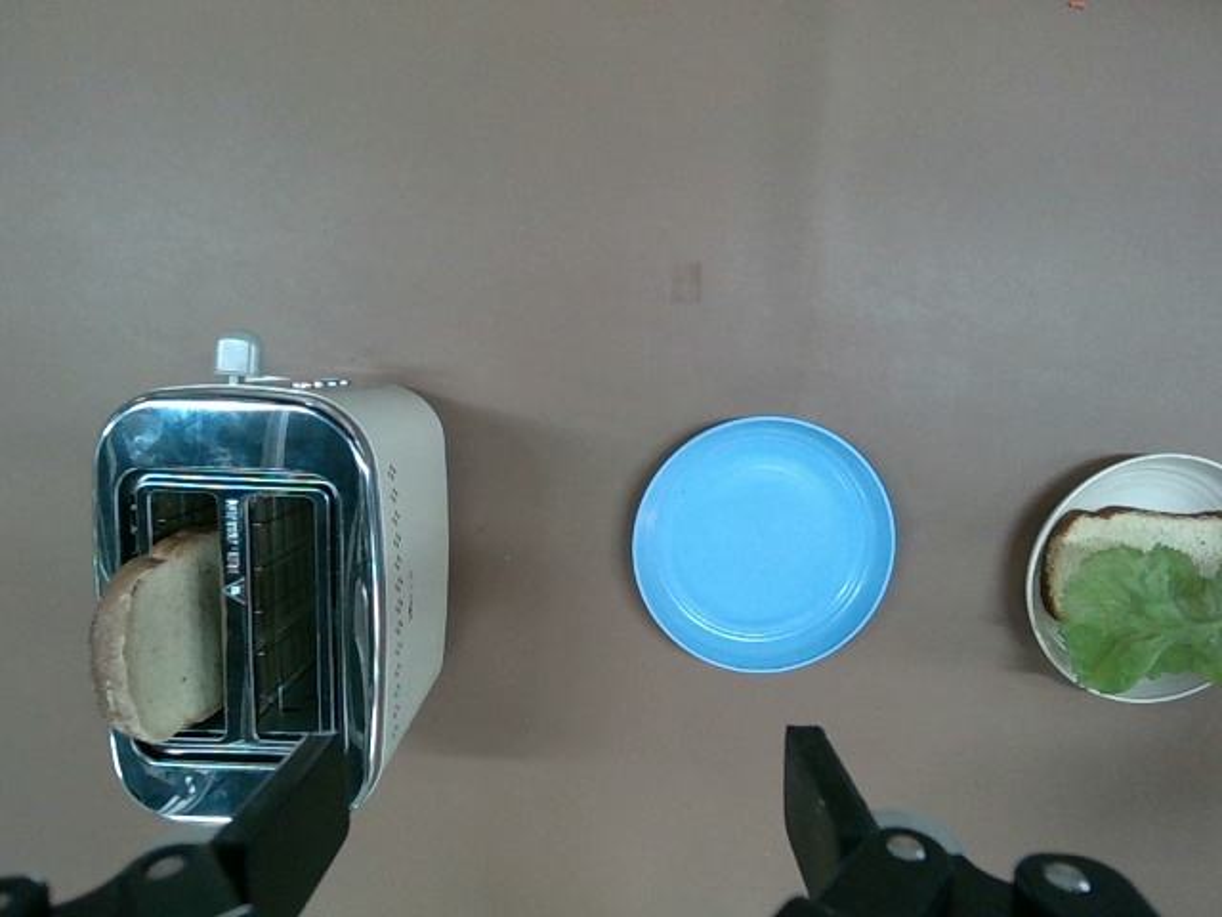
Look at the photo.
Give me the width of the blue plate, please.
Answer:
Just about 7.9 in.
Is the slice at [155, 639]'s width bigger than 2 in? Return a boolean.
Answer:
True
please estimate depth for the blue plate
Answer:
It's about 22.5 in away.
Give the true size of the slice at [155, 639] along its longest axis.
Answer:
About 4.0 in, I think.
